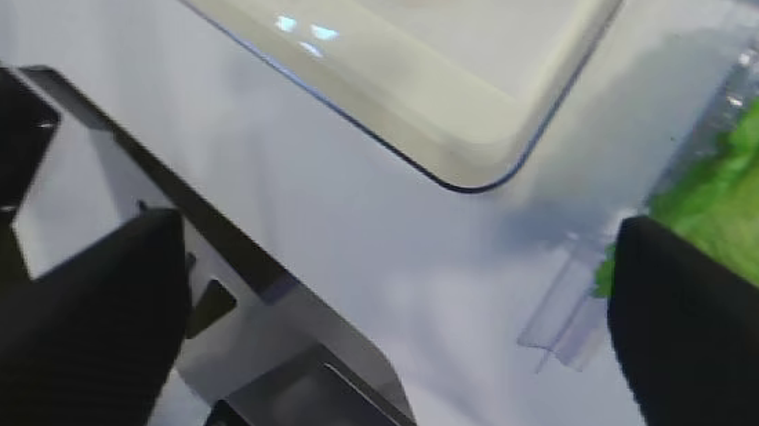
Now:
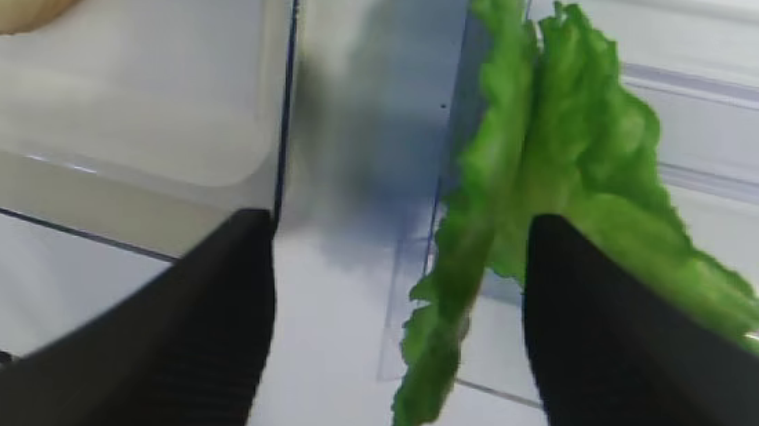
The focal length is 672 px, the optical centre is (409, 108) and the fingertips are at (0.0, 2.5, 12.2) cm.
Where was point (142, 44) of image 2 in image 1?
[468, 25]
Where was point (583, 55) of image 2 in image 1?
out of view
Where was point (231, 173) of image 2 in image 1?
[481, 134]
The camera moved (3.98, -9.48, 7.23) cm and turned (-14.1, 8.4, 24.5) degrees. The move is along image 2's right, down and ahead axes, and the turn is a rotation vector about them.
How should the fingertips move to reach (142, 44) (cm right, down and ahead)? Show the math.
Same point in image 1: (468, 25)
Lens distortion: small
Corrected for the turn = (468, 25) rotated by (14.1, -8.4, -24.5) degrees = (293, -144)
Parallax in y = -144 - 44 = -188 px
Pixels from centre = -144 - 108 = -252 px
Depth = (focal length * move down - pixels from centre * move ahead) / parallax = (672 * (-9.48) - (-252) * 7.23) / (-188) = (-6370.56 - (-1821.96)) / (-188) = -4548.6 / (-188) = 24.2 cm
Right of the camera = (x - centre x) * depth / focal length = (142 - 409) * 24.2 / 672 = -9.6 cm
Down from the camera = (y - centre y) * depth / focal length = (44 - 108) * 24.2 / 672 = -2.3 cm
From the fingertips = (right, down, depth) - fingertips = (-9.6, -2.3, 24.2) - (0.0, 2.5, 12.2) = (-9.6, -4.8, 12.0) cm
Between the fingers? no
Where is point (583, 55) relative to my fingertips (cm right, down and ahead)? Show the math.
Same point in image 1: out of view, so can't triangulate
Estimated depth ~ 13.8 cm
Right of the camera = (x - centre x) * depth / focal length = (583 - 409) * 13.8 / 672 = 3.6 cm
Down from the camera = (y - centre y) * depth / focal length = (55 - 108) * 13.8 / 672 = -1.1 cm
From the fingertips = (right, down, depth) - fingertips = (3.6, -1.1, 13.8) - (0.0, 2.5, 12.2) = (3.6, -3.6, 1.6) cm
Between the fingers? no
